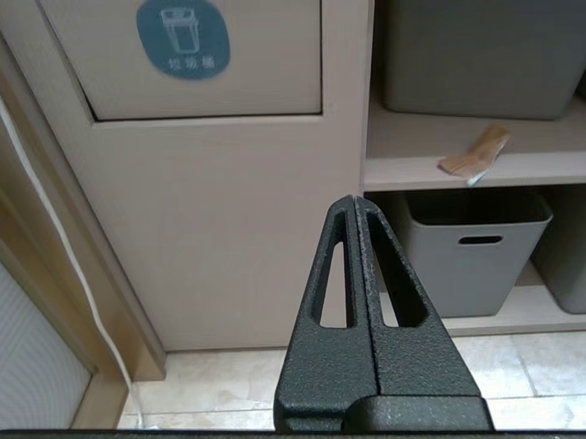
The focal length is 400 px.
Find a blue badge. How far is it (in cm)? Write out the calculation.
Position in the image: (182, 29)
Opposite edges: (140, 39), (228, 39)
Size in the image = 228 - 140 = 88 px
True size ~ 9.9 cm
Depth = focal length * true size / size in the image = 400 * 9.9 / 88 = 45.0 cm
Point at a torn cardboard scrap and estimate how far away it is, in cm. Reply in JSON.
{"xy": [467, 166], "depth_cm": 60.4}
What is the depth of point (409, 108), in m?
0.73
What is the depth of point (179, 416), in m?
0.80
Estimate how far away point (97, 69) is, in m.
0.47
